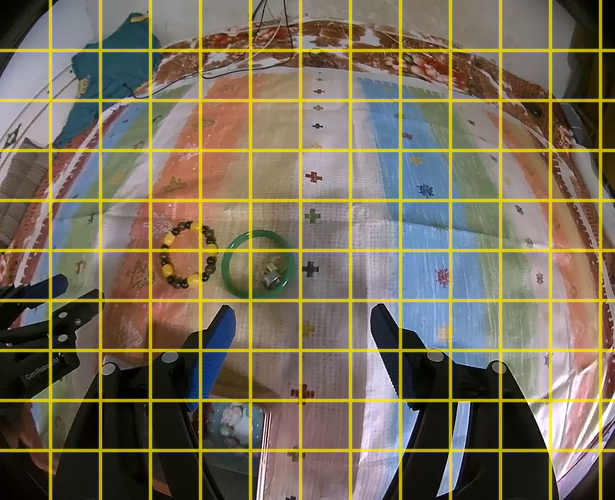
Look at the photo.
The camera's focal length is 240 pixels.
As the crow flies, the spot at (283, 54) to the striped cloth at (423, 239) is 583 mm.
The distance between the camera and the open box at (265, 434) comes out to 133 mm.
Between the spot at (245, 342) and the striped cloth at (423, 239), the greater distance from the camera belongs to the striped cloth at (423, 239).
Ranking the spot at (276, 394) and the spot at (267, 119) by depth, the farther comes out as the spot at (267, 119).
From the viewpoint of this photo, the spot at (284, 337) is 196 mm away.
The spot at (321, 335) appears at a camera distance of 194 mm.
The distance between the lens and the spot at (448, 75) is 436 mm.
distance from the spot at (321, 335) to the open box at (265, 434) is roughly 97 mm
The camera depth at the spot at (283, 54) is 458 mm.
